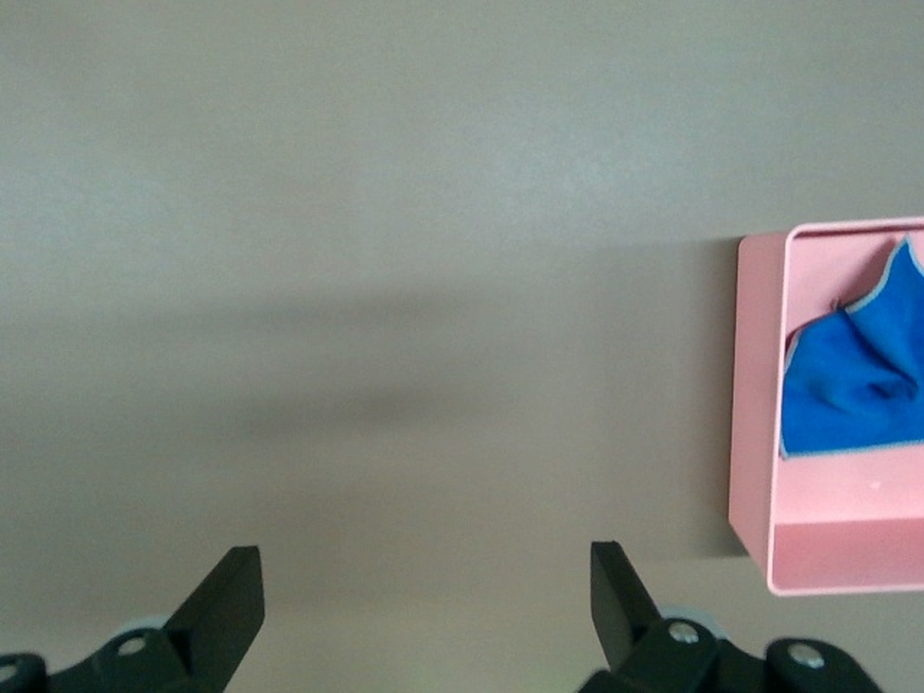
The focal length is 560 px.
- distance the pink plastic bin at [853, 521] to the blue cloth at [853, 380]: 0.165 metres.
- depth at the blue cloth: 0.530 metres.
